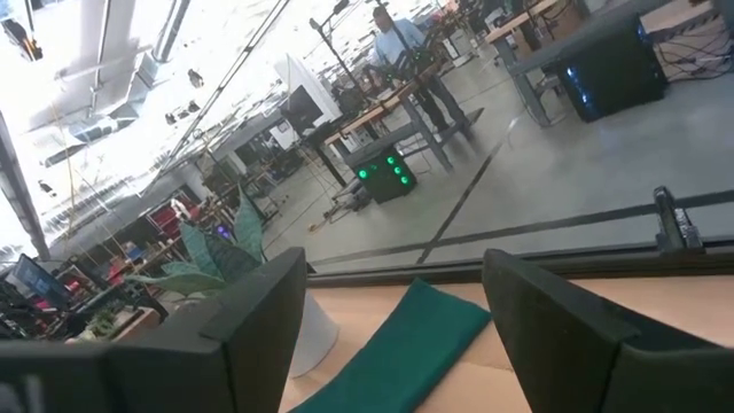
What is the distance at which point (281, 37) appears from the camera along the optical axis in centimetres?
272.5

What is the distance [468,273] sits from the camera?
410 mm

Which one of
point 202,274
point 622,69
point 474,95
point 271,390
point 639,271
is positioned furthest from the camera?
point 474,95

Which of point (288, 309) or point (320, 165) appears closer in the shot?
point (288, 309)

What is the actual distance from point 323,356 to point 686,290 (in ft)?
1.244

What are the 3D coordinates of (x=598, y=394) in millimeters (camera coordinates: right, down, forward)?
(40, 32, 62)

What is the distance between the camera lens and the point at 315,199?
3101mm

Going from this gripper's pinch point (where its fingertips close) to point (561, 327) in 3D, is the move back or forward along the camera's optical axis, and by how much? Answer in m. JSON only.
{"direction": "back", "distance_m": 0.039}

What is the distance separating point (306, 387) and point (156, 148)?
3098 millimetres

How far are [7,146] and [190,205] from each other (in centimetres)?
123.2

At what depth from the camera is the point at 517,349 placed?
3.57 inches

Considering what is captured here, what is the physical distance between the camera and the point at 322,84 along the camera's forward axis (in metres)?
2.813

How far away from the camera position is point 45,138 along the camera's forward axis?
272.1 centimetres

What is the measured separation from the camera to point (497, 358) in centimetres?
30.2

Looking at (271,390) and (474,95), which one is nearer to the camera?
(271,390)

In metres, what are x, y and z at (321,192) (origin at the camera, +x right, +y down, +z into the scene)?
(-0.365, -0.101, 3.082)

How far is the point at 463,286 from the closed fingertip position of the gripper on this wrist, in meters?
0.329

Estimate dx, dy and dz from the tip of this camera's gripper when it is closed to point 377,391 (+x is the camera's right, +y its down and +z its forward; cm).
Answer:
(0.1, 15.7, 23.6)

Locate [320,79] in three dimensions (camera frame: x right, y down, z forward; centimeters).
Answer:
(-34.2, -94.6, 280.4)

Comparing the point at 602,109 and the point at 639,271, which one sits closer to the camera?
the point at 639,271

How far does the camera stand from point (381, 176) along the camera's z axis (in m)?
2.704

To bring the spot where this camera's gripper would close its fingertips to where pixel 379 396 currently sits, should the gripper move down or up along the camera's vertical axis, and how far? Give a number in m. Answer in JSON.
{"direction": "down", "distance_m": 0.159}

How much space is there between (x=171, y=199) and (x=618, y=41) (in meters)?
3.348

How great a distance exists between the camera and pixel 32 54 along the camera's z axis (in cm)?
235.9

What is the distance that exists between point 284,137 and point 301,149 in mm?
162

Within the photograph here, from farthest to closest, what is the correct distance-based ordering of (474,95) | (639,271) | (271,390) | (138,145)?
(138,145)
(474,95)
(639,271)
(271,390)

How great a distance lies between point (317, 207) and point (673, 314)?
2.939 metres
